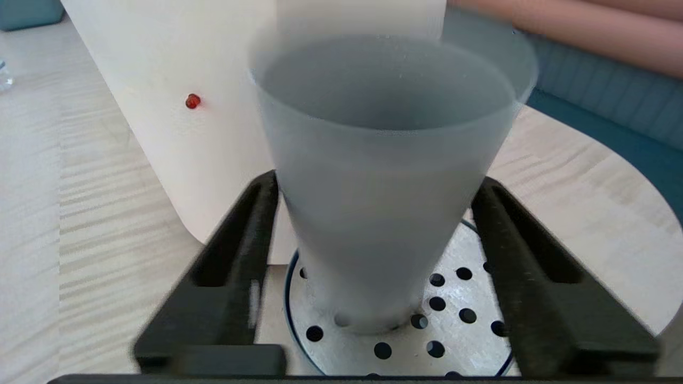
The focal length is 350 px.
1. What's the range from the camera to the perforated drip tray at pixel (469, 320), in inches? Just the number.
7.6
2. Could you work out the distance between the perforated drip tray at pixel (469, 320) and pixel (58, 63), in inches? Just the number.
28.1
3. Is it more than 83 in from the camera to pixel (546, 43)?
No
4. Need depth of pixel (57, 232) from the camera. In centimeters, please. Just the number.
31.1
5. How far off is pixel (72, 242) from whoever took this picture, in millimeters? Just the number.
301
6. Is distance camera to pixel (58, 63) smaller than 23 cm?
No
